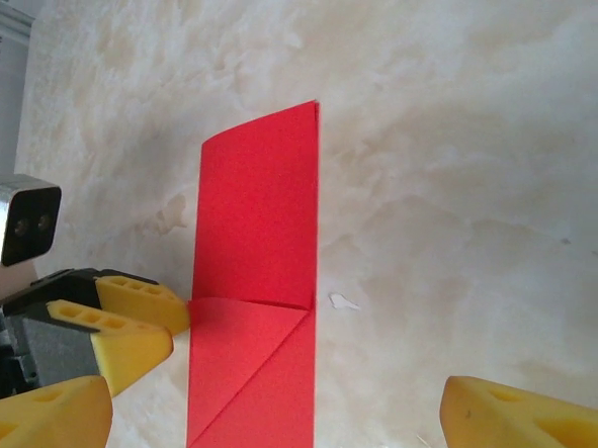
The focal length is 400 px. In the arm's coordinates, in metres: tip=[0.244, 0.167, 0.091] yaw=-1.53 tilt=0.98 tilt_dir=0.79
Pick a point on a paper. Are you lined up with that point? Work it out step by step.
Paper: at (259, 212)
Going straight down, the gripper lands at: (429, 370)
Gap right in the picture ~ -0.091 m
Gap up in the picture ~ 0.080 m
Picture right, in the arm's axes = (cos(yaw), sin(yaw)) = (cos(-1.53), sin(-1.53)) = (0.041, -0.999)
Picture up, in the arm's axes = (-sin(yaw), cos(yaw)) = (0.999, 0.041)
Move = gap right * picture right + gap up * picture up = -0.091 * (0.041, -0.999) + 0.080 * (0.999, 0.041) = (0.076, 0.094) m
New position = tip + move = (0.244, 0.167) + (0.076, 0.094) = (0.320, 0.261) m
Distance to move = sqrt(0.076**2 + 0.094**2) = 0.121 m
Lined up (within 0.02 m)? 0.121 >= 0.02, so no
